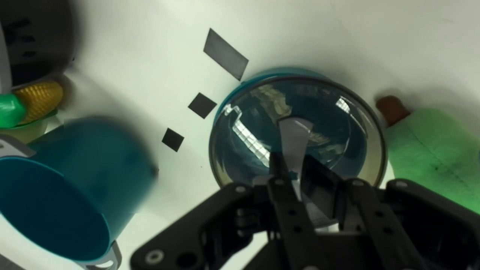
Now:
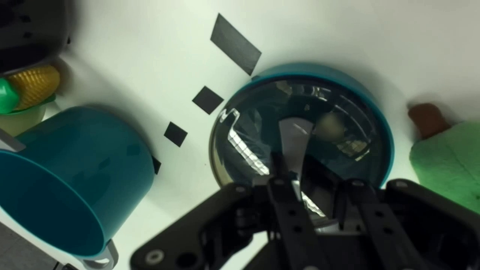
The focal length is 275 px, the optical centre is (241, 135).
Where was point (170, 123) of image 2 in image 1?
[167, 129]
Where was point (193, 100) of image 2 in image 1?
[189, 106]
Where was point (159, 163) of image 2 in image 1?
[157, 169]
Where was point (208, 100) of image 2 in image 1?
[202, 105]
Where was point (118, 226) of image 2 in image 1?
[121, 228]
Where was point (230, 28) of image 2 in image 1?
[221, 40]
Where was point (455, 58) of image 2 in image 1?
[407, 56]
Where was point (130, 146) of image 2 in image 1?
[130, 152]
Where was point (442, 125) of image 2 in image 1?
[404, 112]
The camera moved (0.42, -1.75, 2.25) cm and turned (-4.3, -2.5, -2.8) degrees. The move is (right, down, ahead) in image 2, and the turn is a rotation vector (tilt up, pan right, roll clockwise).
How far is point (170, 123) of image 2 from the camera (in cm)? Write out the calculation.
Match in image 1: (167, 129)
Lens distortion: small
Without the rotation = (167, 129) rotated by (4.3, 2.5, 2.8) degrees = (180, 105)
Shift in y = 105 - 123 = -18 px
Pixels from centre = 105 - 135 = -30 px
Depth = (focal length * move down - pixels from centre * move ahead) / shift = (275 * (-1.75) - (-30) * 2.25) / (-18) = (-481.25 - (-67.5)) / (-18) = -413.75 / (-18) = 23.0 cm
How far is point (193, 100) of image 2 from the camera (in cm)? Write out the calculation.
Match in image 1: (189, 106)
Lens distortion: small
Without the rotation = (189, 106) rotated by (4.3, 2.5, 2.8) degrees = (203, 83)
Shift in y = 83 - 100 = -17 px
Pixels from centre = 83 - 135 = -52 px
Depth = (focal length * move down - pixels from centre * move ahead) / shift = (275 * (-1.75) - (-52) * 2.25) / (-17) = (-481.25 - (-117)) / (-17) = -364.25 / (-17) = 21.4 cm
